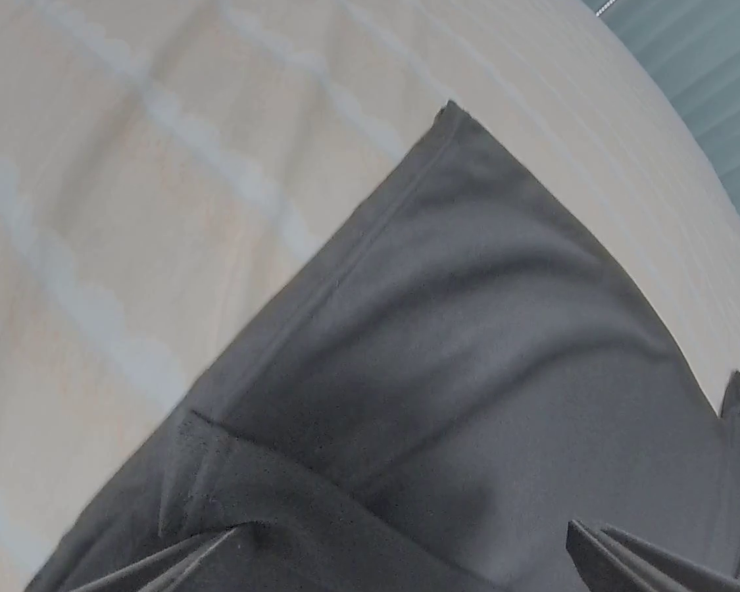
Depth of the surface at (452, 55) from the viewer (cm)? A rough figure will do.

Maybe 24 cm.

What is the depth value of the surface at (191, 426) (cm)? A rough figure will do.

10 cm from the camera.

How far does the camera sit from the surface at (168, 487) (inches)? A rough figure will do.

It's roughly 3 in from the lens.

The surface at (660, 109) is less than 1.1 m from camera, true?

Yes

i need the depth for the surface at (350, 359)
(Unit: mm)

Somewhere near 123 mm.

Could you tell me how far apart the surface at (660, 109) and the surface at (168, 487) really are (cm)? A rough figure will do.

Looks like 101 cm.

